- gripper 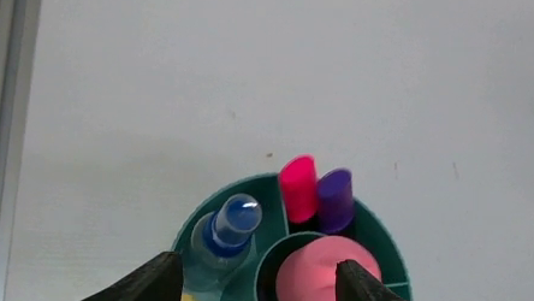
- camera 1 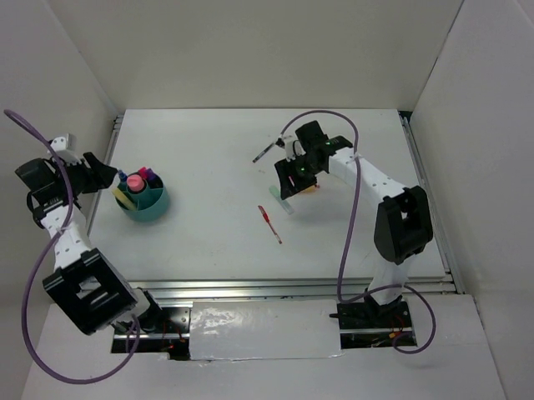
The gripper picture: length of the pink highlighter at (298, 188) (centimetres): 3.8
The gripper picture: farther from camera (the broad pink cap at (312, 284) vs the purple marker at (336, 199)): purple marker
